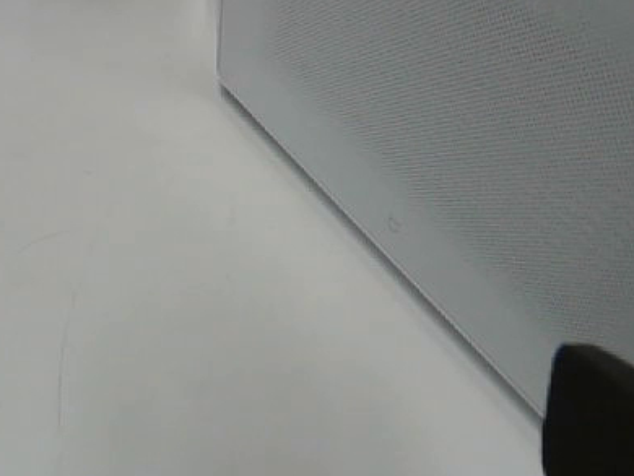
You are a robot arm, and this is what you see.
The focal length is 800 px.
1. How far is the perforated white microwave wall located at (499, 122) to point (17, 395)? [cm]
25.9 cm or so.
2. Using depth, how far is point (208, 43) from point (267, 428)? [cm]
Somewhere around 30.5 cm.
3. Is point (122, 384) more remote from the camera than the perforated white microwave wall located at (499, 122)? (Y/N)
Y
